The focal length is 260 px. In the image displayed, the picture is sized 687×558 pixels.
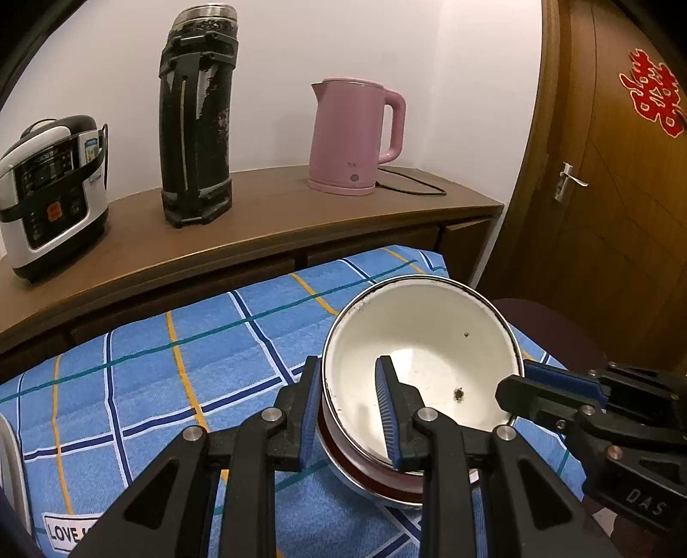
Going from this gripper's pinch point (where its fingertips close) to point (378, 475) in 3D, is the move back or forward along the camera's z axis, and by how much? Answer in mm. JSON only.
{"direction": "back", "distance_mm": 32}

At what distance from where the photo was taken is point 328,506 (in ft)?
0.433

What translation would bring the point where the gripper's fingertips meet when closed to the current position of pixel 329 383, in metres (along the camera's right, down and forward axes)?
(-0.007, 0.005, -0.015)

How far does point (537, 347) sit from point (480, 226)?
0.493m

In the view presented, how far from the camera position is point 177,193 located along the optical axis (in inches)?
10.98

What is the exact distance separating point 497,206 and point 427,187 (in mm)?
247

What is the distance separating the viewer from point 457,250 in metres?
0.637

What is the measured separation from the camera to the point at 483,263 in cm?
84.5

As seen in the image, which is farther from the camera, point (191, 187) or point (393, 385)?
point (191, 187)

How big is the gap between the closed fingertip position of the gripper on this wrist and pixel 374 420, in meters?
0.039

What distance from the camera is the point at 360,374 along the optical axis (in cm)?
14.8

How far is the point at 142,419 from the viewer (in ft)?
0.474

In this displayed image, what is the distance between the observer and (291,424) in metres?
0.075

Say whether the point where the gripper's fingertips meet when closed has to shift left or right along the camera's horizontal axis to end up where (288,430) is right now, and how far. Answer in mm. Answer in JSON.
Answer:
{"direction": "left", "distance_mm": 18}

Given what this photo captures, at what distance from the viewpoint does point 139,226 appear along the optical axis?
30.3cm

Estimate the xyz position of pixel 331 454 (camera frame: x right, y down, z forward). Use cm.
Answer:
(-0.7, 7.6, 10.9)

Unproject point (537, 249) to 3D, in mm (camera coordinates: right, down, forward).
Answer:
(743, -178, 819)

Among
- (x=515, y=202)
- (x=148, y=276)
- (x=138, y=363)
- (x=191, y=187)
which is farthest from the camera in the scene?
(x=515, y=202)

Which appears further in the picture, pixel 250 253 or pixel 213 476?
pixel 250 253

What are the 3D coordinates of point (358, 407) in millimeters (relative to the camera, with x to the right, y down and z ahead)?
(7, 61, 135)

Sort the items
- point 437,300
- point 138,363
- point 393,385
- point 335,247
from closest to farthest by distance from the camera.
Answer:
point 393,385 < point 437,300 < point 138,363 < point 335,247

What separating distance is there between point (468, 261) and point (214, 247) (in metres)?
0.718

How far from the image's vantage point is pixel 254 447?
0.062 metres

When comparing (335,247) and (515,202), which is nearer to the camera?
(335,247)

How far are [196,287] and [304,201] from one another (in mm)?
238

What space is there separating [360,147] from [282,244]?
0.263 meters

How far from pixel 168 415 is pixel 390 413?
0.179 m
